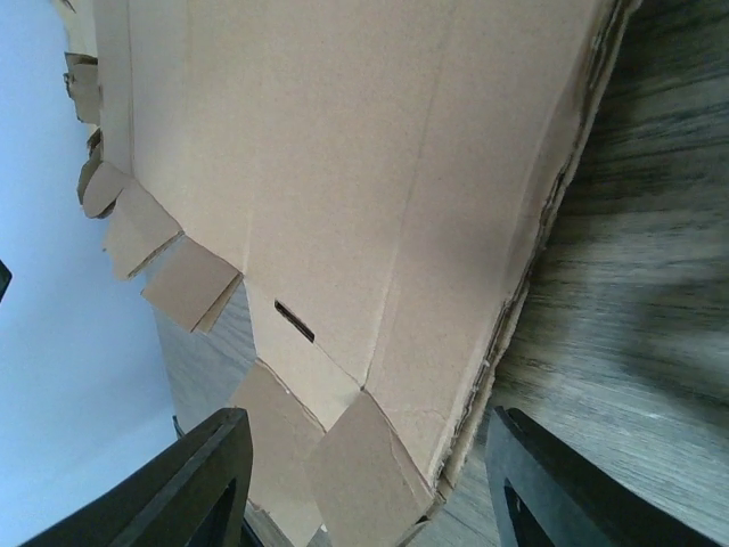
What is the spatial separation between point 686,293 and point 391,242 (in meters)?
0.075

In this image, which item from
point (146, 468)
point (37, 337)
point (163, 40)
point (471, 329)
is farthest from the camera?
point (37, 337)

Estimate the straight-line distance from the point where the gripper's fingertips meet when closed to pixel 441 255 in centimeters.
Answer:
4.9

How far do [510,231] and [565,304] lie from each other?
0.085 feet

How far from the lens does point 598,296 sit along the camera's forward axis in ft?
0.328

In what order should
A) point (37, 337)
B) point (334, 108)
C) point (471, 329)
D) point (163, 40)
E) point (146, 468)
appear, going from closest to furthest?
point (146, 468)
point (471, 329)
point (334, 108)
point (163, 40)
point (37, 337)

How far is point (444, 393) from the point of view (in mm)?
118

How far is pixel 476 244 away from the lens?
0.345 feet

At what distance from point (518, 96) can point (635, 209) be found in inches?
1.30

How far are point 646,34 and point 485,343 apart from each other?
0.069m

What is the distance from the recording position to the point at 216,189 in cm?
21.3

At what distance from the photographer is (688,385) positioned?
3.47 inches

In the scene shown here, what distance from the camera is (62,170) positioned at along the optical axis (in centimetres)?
62.4

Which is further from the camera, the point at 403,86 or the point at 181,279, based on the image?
the point at 181,279

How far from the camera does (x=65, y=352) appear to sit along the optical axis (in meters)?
0.635

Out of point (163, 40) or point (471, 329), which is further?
point (163, 40)

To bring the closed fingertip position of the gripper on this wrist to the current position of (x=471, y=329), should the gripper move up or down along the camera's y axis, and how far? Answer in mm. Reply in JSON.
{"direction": "up", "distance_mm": 21}

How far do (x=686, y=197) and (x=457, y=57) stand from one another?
0.058m

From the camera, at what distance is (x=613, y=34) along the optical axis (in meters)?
0.076

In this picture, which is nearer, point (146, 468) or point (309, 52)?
point (146, 468)

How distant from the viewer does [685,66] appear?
0.078 m

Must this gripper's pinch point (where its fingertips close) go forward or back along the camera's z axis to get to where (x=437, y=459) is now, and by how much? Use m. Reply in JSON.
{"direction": "forward", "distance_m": 0.027}

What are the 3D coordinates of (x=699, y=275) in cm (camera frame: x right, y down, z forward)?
(6.4, 0.0, 8.3)

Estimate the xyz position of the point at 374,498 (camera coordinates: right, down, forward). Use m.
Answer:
(0.004, 0.070, 0.137)

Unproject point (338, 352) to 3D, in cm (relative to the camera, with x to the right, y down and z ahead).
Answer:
(-0.9, 3.0, 16.9)

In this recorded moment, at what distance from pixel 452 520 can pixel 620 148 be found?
5.40 inches

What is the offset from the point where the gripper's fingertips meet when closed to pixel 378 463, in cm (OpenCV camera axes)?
(0.4, 2.6, 4.6)
